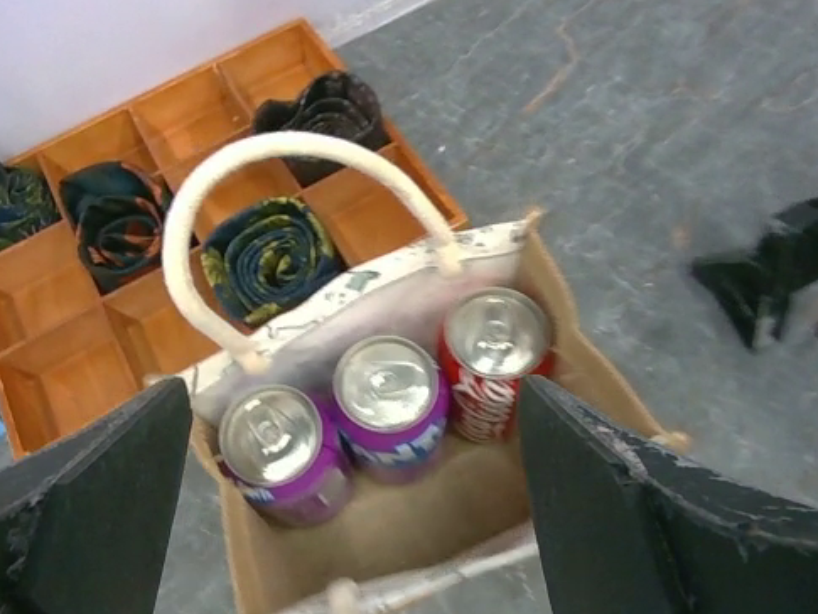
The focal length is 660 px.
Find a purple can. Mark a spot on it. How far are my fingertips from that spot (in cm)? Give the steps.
Where the fingertips would meet: at (350, 391), depth ~ 14.9 cm
Purple can: at (390, 390), depth ~ 34.8 cm
Ahead = object depth - fingertip depth = 34.8 - 14.9 = 19.9 cm
Right of the fingertips ~ 1.8 cm
Down from the fingertips ~ 2.5 cm
Distance = sqrt(ahead**2 + right**2 + down**2) = sqrt(19.9**2 + 1.8**2 + 2.5**2) = 20.1 cm
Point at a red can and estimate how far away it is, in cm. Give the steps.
Location: (495, 333)
Edges: (443, 368), (552, 361)
Span in pixels = sqrt((552 - 443)**2 + (368 - 361)**2) = 109 px
Real span ~ 5.8 cm
Depth = focal length * real span / span in pixels = 660 * 5.8 / 109 = 35.1 cm
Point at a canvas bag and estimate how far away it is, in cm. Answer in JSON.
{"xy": [415, 538], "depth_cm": 41.8}
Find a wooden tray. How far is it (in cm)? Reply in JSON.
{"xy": [71, 350], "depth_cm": 49.3}
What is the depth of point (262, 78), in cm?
60.1
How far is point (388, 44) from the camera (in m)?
0.620
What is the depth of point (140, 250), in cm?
49.6
